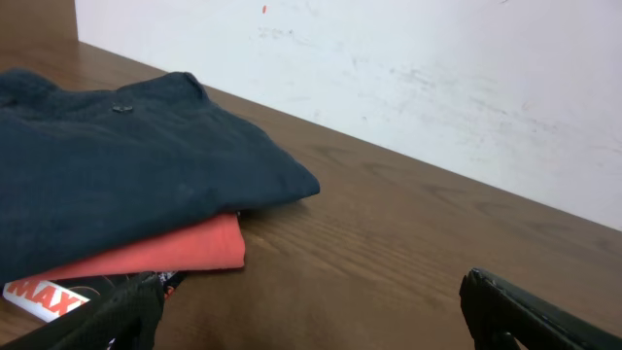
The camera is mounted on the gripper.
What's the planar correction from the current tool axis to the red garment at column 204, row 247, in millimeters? Move 84mm left and 86mm down.
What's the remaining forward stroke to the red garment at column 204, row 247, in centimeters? Around 12.5cm forward.
